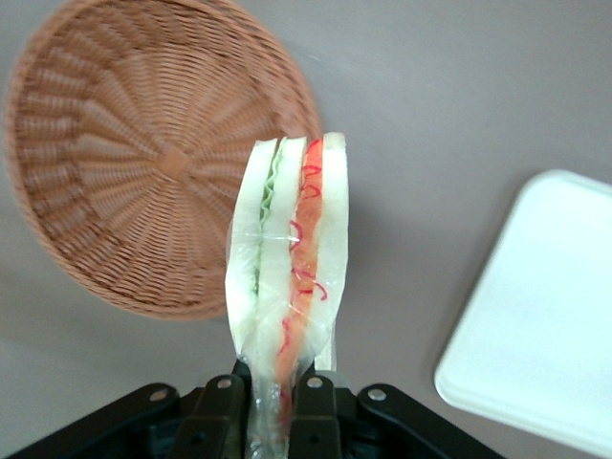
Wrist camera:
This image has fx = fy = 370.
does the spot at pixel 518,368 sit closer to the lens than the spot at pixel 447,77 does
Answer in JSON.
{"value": false}

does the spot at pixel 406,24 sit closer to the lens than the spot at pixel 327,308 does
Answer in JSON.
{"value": false}

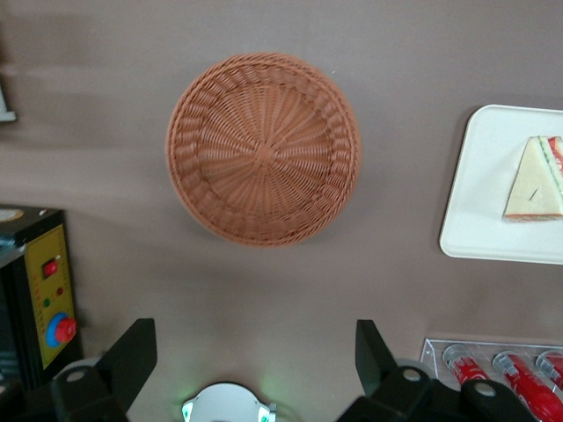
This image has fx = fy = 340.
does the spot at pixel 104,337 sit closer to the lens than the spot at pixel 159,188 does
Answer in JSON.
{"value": false}

